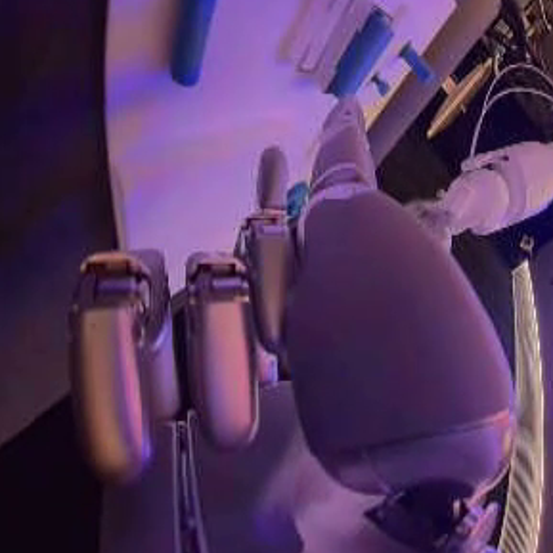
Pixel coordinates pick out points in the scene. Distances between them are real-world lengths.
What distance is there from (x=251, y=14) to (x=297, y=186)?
0.249 meters

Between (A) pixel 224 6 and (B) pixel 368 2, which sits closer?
(A) pixel 224 6

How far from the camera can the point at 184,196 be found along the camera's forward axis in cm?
19.2

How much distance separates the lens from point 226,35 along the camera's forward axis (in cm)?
10.4

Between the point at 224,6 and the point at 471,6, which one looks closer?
the point at 224,6

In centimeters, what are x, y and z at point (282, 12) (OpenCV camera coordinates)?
(-0.1, -11.3, 10.9)

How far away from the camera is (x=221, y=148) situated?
6.91 inches

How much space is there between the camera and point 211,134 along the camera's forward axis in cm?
15.8

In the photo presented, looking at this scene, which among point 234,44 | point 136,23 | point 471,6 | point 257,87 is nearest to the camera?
point 136,23

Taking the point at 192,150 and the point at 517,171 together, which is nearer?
the point at 192,150

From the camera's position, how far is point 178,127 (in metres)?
0.135

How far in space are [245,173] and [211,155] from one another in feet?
0.184

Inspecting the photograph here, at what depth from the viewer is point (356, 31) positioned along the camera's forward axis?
13.5 cm

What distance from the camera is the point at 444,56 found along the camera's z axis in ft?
1.111

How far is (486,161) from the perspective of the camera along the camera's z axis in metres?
0.310

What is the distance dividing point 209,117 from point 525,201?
0.454 m

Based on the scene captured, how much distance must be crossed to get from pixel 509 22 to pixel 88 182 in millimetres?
896

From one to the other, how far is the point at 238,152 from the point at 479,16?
0.522 meters

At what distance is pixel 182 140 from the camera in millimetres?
145

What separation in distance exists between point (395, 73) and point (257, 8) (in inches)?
9.68

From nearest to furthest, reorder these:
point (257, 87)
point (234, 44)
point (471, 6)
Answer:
1. point (234, 44)
2. point (257, 87)
3. point (471, 6)

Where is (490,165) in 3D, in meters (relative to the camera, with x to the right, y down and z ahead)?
(0.345, -0.136, 0.305)

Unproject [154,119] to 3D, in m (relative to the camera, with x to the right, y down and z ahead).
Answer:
(-0.067, -0.063, 0.120)
